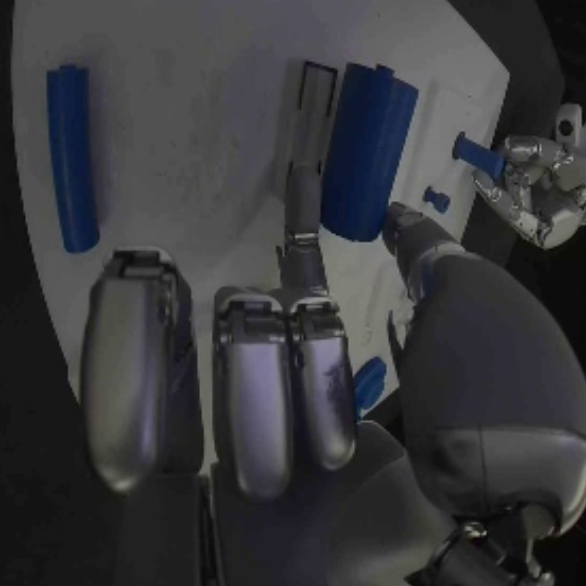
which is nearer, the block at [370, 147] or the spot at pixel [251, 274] That's the block at [370, 147].
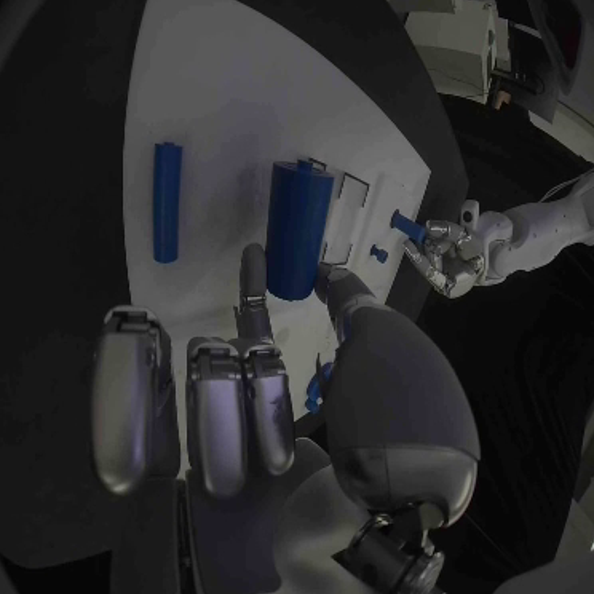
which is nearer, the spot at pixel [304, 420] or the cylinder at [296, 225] That's the cylinder at [296, 225].
